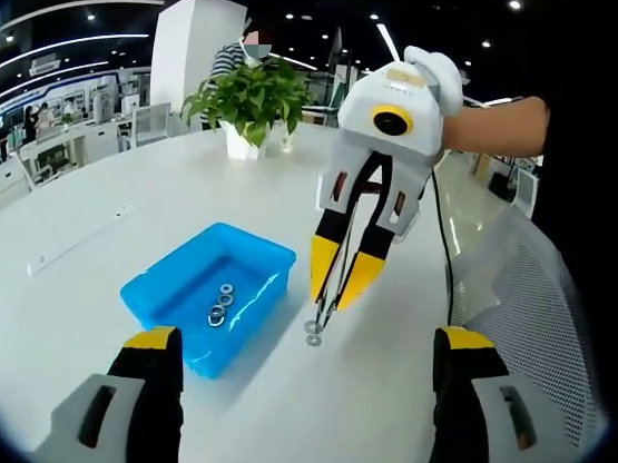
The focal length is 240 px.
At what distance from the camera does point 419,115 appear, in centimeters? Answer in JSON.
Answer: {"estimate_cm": 11.8}
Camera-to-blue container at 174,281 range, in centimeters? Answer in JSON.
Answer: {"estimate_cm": 24.0}
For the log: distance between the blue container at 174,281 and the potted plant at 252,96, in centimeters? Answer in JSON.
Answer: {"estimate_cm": 51.5}
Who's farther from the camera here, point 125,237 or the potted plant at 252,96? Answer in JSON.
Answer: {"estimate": "potted plant at 252,96"}
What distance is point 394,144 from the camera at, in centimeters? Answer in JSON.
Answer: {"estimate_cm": 15.7}
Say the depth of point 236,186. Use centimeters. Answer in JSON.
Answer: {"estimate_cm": 53.8}
